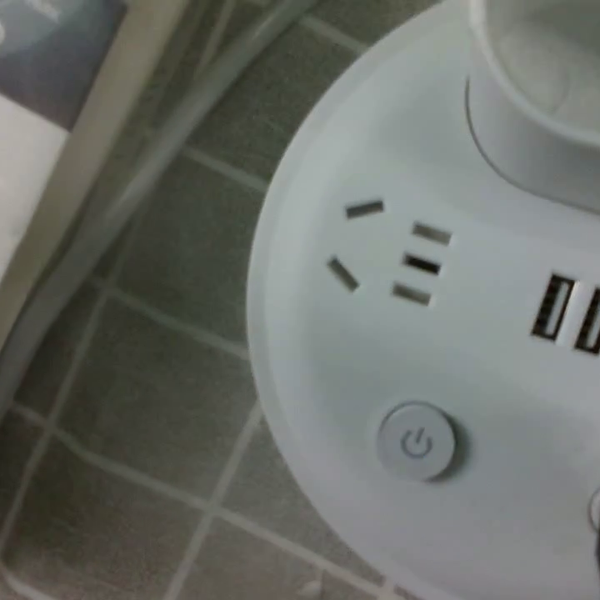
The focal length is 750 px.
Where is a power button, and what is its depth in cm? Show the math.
Pixel: (417, 438)
Edge pixels: (377, 441), (455, 441)
Span in the image = 455 - 377 = 78 px
True span ~ 1.5 cm
Depth = focal length * true span / span in the image = 750 * 1.5 / 78 = 14.4 cm
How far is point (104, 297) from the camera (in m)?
0.187
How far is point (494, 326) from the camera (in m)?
0.148
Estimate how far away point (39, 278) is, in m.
0.162
